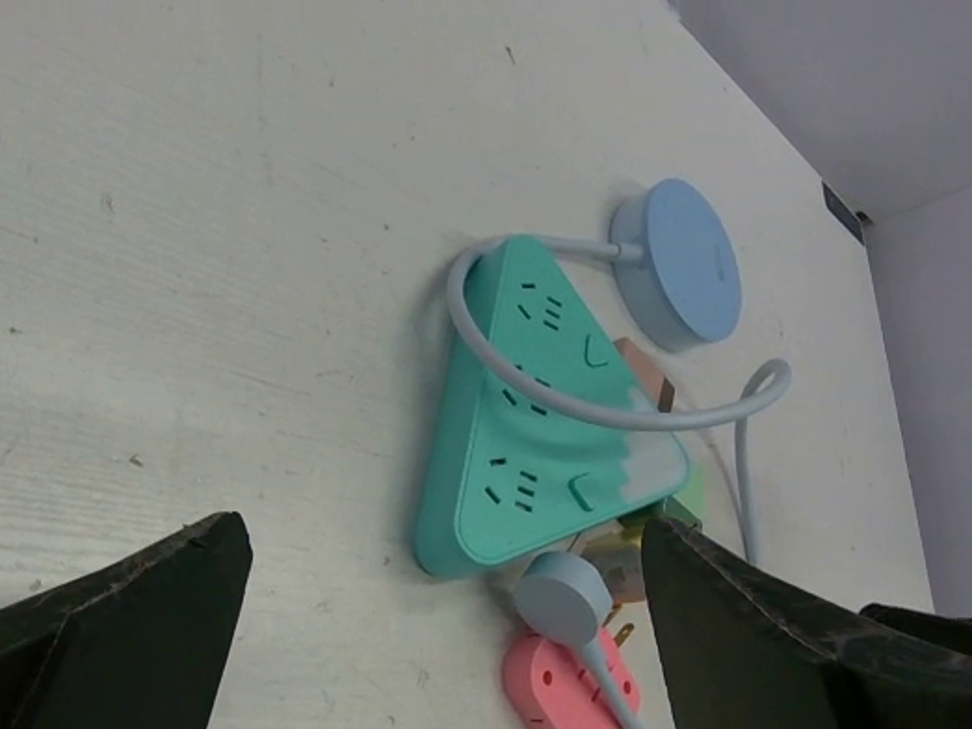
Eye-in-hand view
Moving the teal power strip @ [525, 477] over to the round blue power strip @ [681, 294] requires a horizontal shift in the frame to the right.
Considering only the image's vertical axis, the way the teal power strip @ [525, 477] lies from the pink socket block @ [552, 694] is up.
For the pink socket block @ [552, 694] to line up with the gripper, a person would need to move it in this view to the left.
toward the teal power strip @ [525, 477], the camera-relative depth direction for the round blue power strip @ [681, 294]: closer
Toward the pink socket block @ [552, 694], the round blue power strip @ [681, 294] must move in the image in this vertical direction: down.
